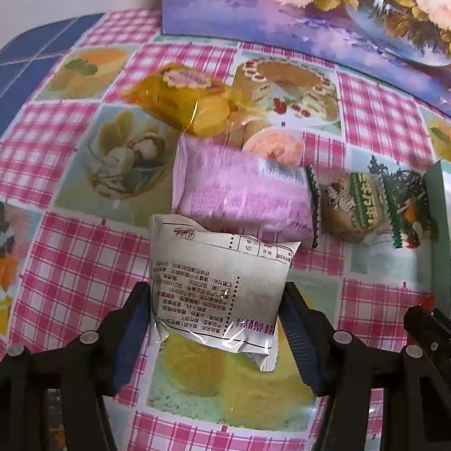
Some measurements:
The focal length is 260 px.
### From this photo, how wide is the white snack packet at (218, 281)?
around 5.8 centimeters

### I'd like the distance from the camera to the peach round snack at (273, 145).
around 17.6 centimeters

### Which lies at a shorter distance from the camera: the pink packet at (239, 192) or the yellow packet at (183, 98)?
the pink packet

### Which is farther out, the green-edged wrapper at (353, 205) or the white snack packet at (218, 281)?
the green-edged wrapper

